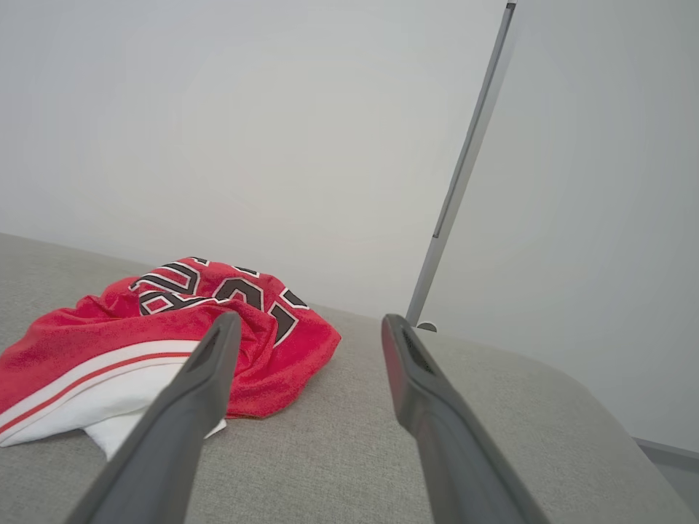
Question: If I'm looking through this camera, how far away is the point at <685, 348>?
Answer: About 735 mm

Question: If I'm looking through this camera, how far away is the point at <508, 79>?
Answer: About 588 mm

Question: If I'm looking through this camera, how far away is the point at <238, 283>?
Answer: About 304 mm

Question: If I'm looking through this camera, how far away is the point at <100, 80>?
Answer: About 572 mm

